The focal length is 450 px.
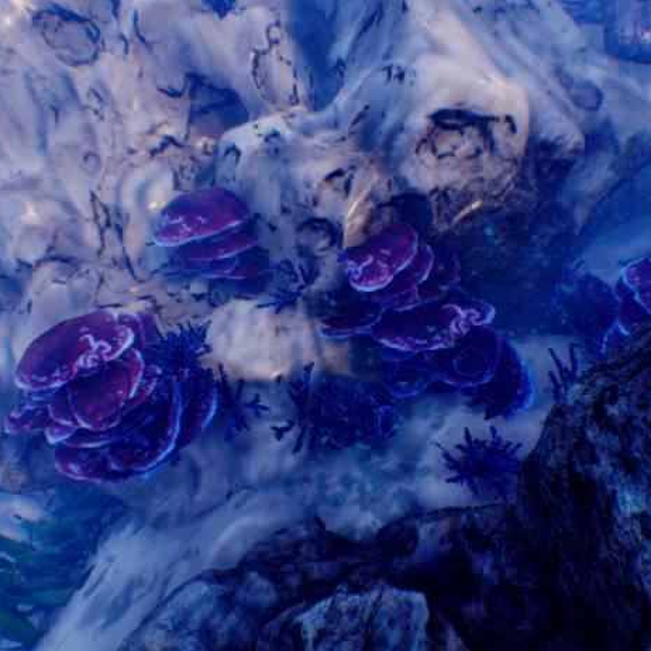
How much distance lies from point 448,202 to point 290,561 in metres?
3.24

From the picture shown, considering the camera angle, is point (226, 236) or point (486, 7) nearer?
point (226, 236)

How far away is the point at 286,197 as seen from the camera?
4.25 m

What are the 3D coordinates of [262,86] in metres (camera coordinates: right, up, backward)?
(-0.72, 2.78, -5.57)

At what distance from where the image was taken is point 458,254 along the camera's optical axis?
178 inches

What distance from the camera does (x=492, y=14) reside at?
5.19 m

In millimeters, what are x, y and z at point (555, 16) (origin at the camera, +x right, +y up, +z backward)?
(2771, 3677, -5562)

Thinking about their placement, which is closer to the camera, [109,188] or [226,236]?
[226,236]

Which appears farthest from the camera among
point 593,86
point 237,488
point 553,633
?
point 593,86

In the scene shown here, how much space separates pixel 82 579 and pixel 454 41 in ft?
20.6

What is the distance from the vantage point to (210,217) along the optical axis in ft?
15.3

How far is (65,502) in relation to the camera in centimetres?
605

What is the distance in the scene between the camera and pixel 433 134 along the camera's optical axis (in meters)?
3.96

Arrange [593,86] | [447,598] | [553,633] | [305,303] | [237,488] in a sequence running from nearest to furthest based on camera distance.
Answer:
1. [553,633]
2. [447,598]
3. [237,488]
4. [305,303]
5. [593,86]

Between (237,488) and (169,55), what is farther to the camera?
(169,55)

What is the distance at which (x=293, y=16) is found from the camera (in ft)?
20.1

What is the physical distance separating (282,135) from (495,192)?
212cm

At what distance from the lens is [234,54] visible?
207 inches

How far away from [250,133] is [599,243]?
5.62m

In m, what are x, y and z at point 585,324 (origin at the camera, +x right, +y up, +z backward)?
(2.48, 0.00, -4.19)

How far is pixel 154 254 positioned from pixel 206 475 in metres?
2.55

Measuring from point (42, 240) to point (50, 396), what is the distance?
225 cm

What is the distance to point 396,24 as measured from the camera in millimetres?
4503
